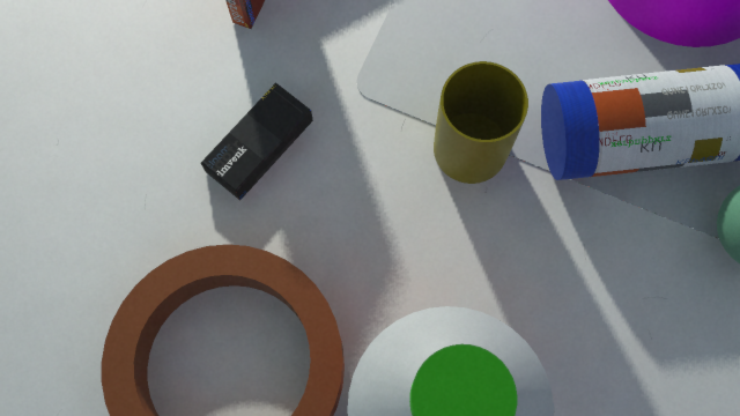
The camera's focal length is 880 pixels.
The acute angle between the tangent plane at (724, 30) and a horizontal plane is 90°.
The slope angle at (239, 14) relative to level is 90°.
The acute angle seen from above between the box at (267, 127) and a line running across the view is 50°.
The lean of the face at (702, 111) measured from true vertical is 75°.
